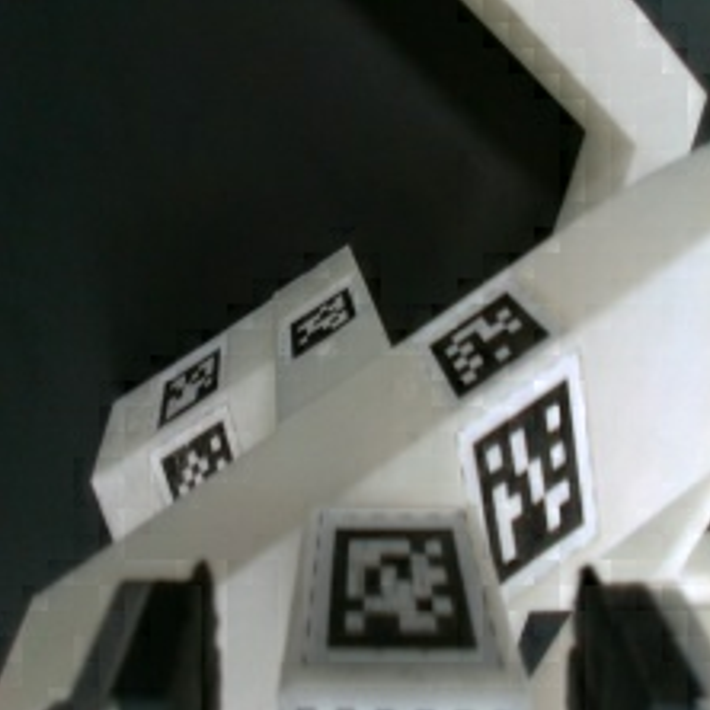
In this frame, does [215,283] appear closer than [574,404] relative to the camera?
No

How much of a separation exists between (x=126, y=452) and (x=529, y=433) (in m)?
0.123

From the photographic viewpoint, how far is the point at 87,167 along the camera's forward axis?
0.550 ft

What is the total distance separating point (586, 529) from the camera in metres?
0.101

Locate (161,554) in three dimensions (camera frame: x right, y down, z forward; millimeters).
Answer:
(-41, 24, 109)

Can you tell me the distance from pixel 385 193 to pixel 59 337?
117 mm

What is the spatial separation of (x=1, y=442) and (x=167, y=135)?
0.086 m

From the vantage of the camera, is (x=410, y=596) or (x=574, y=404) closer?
(x=410, y=596)

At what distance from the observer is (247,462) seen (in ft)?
0.382

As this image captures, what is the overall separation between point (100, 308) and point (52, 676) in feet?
0.301

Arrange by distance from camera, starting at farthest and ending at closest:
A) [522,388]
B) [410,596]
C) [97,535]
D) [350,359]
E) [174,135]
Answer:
[97,535] > [174,135] > [350,359] > [522,388] > [410,596]

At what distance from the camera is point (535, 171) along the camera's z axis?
19.2 centimetres

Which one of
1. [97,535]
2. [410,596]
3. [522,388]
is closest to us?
[410,596]

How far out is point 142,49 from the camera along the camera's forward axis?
0.538 feet

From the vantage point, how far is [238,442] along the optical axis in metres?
0.161

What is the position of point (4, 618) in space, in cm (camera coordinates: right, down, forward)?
(-13.1, 5.6, 19.1)

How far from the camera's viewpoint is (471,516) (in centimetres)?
8.5

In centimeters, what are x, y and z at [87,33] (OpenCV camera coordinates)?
(-8.4, -5.7, 16.1)

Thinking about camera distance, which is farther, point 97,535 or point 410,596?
point 97,535

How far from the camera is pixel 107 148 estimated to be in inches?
6.59

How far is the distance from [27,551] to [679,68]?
9.70 inches

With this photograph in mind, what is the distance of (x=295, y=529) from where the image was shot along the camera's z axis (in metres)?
0.095

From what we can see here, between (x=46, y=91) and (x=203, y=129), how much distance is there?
4.8cm
